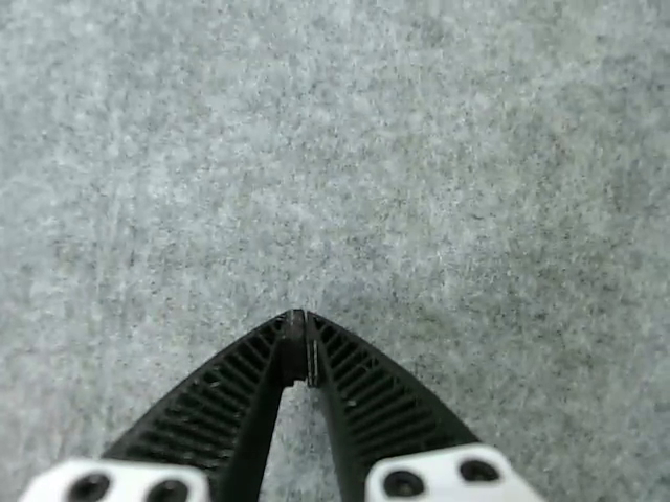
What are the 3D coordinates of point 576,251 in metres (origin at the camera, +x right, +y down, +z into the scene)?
(0.070, 0.002, 0.133)

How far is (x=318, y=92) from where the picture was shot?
0.144m

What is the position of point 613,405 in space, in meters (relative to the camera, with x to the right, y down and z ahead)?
(0.078, 0.043, 0.128)

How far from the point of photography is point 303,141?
143 millimetres

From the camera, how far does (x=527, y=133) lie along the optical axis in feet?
0.449

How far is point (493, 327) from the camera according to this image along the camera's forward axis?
0.133 metres

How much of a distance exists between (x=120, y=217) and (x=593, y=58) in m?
0.147

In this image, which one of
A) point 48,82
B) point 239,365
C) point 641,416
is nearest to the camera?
point 239,365

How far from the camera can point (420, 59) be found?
14.2 centimetres

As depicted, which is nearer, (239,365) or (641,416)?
(239,365)

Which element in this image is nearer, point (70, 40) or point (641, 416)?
point (641, 416)

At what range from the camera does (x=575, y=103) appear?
13.6cm

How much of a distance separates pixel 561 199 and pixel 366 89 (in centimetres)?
6.4

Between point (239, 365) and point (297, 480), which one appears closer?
point (239, 365)

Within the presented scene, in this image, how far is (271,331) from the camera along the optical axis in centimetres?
11.9

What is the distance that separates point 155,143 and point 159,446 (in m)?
0.097

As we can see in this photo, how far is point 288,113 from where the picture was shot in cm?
14.5

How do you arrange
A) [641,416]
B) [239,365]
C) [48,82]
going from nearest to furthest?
1. [239,365]
2. [641,416]
3. [48,82]

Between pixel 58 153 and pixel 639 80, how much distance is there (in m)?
0.175

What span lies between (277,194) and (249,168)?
0.012m

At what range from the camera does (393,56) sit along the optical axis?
143mm

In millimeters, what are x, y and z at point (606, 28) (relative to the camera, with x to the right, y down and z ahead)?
(82, -62, 137)

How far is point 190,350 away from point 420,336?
6.8 centimetres
